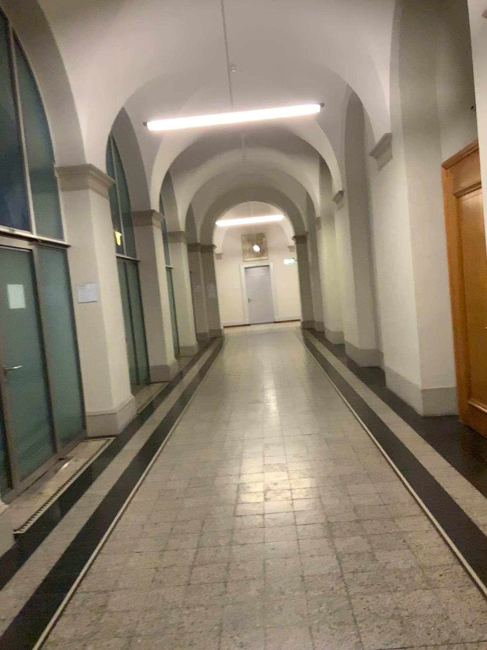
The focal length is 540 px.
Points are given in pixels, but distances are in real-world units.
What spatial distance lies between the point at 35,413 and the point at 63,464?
52cm

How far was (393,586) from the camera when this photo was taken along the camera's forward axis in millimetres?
2623

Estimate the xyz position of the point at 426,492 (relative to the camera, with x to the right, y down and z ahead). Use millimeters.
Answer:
(1249, 1186, 3680)

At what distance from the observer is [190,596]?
2.70 metres

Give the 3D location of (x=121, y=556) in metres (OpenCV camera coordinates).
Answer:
(-0.71, 1.40, 3.19)

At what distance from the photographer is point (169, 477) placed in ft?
14.5

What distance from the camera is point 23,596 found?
2.86 m

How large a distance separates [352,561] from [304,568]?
0.26 metres

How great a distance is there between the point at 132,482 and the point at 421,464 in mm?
2300

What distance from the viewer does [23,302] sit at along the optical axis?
192 inches

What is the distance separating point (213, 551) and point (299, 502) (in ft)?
2.64

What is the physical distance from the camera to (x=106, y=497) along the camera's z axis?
4.14m

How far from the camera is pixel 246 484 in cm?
412

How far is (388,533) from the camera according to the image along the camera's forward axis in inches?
124

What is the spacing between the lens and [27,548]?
341cm

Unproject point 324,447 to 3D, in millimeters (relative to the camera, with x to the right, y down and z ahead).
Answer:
(737, 1155, 4852)
